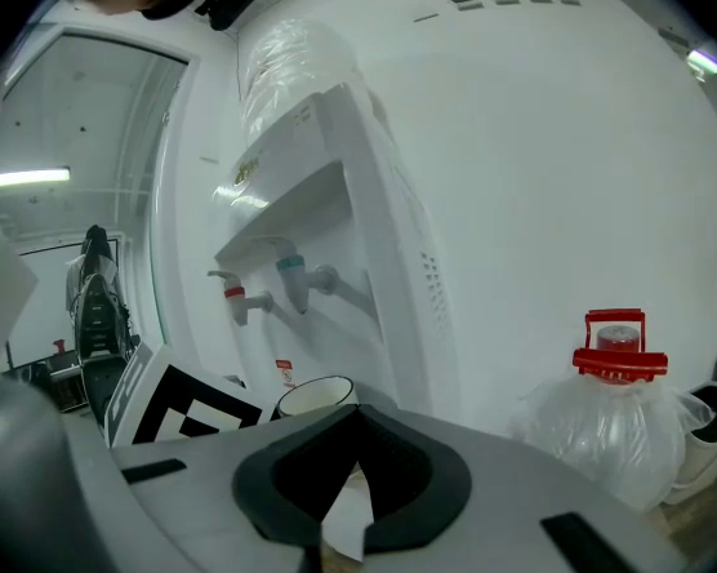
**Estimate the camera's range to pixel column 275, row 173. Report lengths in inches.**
Depth: 7.1 inches.

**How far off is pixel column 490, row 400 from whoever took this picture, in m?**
Around 0.317 meters.

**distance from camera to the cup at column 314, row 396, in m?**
Roughly 0.188 meters from the viewpoint.

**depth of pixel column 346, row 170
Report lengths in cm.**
Somewhere near 14.9 centimeters.

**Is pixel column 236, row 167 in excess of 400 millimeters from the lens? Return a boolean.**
False

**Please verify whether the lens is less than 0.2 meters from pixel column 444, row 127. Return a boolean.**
False

